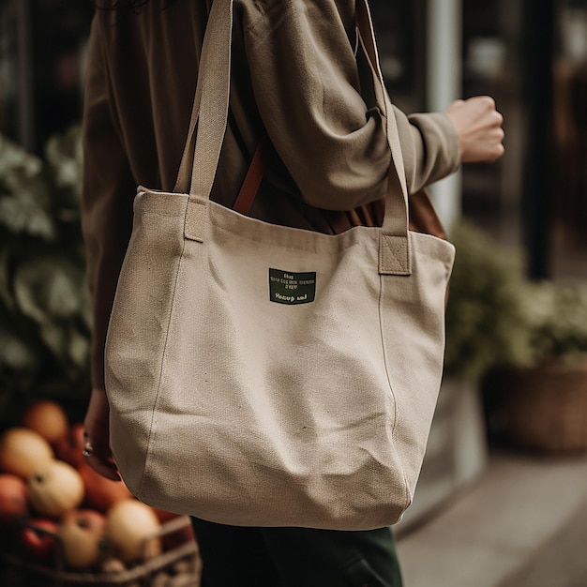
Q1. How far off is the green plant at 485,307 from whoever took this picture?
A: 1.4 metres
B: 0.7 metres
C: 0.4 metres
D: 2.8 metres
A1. D: 2.8 metres

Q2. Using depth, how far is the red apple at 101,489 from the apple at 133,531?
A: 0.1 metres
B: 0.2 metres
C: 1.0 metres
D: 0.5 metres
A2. A: 0.1 metres

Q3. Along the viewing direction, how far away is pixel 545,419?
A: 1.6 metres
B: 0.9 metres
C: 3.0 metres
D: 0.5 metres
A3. C: 3.0 metres

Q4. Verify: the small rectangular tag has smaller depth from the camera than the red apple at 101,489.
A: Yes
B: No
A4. A: Yes

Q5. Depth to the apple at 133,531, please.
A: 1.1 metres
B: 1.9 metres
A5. B: 1.9 metres

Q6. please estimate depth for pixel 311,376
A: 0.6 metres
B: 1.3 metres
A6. B: 1.3 metres

